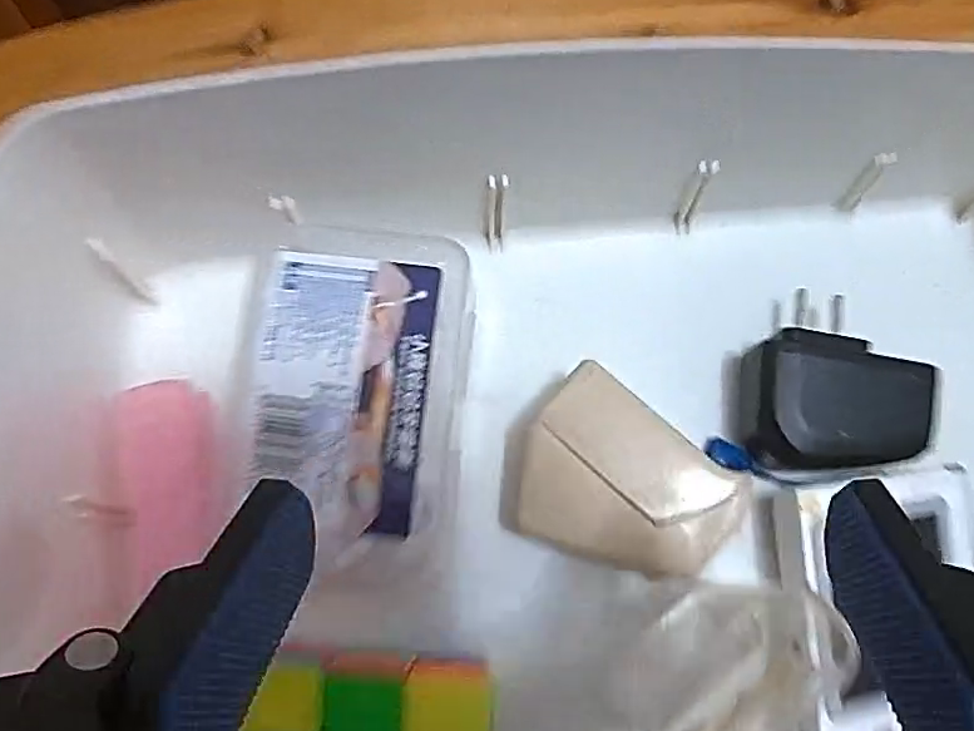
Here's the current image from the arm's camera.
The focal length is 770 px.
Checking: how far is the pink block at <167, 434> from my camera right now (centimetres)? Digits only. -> 18.2
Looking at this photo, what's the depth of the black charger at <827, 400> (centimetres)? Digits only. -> 20.1
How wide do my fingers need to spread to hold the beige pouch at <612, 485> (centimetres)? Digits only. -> 5.5
